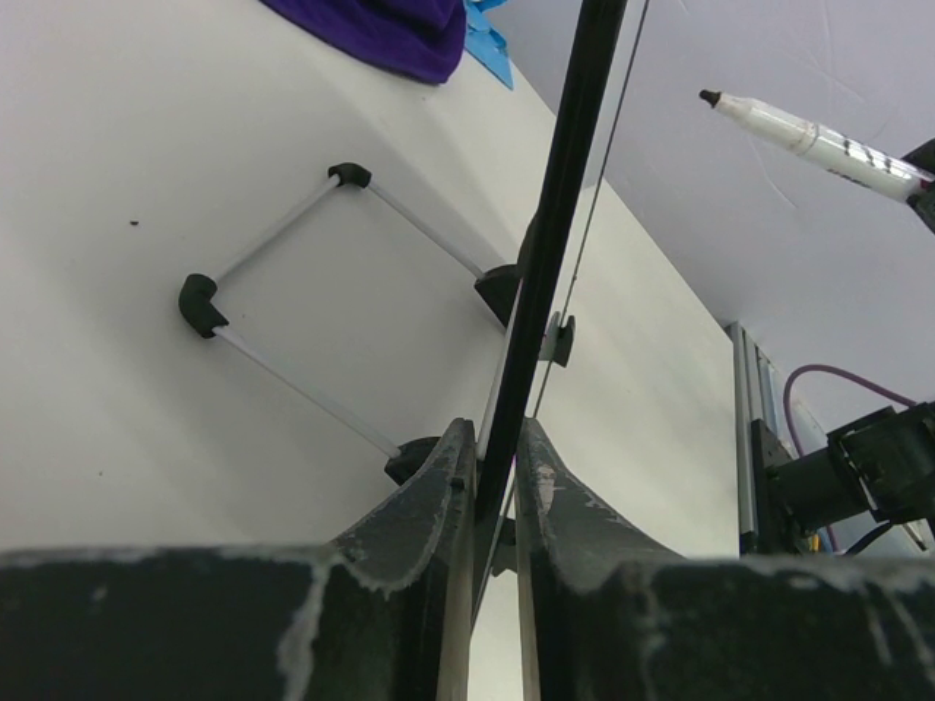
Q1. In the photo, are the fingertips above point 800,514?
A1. Yes.

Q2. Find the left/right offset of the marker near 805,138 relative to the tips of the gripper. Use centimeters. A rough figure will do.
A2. 8 centimeters to the right to line up with the marker near 805,138.

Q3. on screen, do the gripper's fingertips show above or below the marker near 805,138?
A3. In the shot, the gripper's fingertips are below the marker near 805,138.

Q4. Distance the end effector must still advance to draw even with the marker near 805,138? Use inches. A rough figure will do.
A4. Looks like 3 inches.

